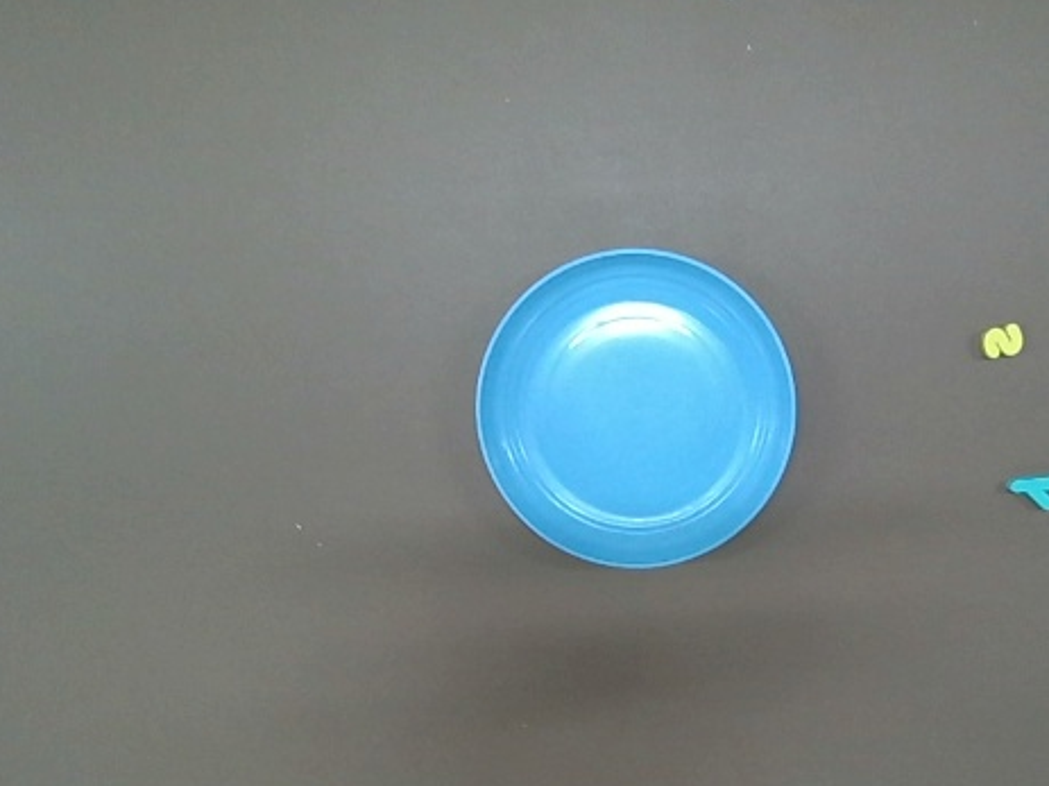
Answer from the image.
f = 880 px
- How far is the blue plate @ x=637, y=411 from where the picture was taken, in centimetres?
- The camera sees the blue plate @ x=637, y=411 at a depth of 56.1 cm.
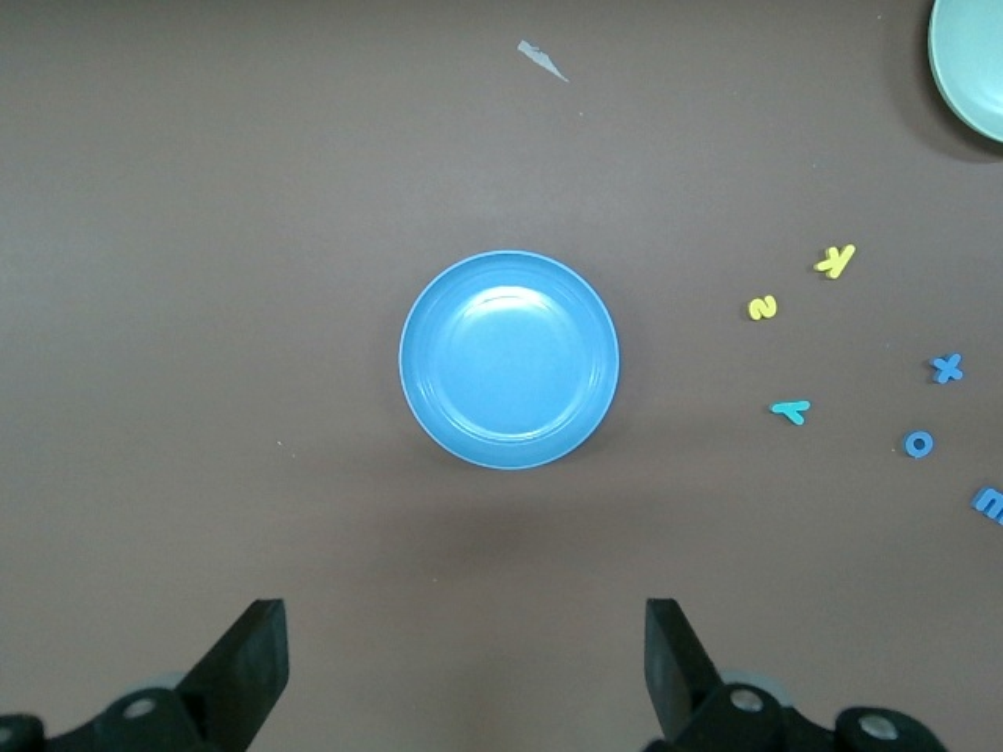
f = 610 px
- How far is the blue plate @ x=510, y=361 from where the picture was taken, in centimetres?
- The camera sees the blue plate @ x=510, y=361 at a depth of 56.4 cm.
